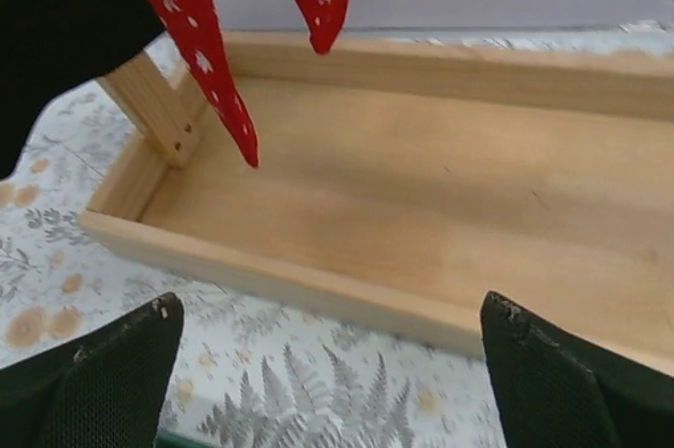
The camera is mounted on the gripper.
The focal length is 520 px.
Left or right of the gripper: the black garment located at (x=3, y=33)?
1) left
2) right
1
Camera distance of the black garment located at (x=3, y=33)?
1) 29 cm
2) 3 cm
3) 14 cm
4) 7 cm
1
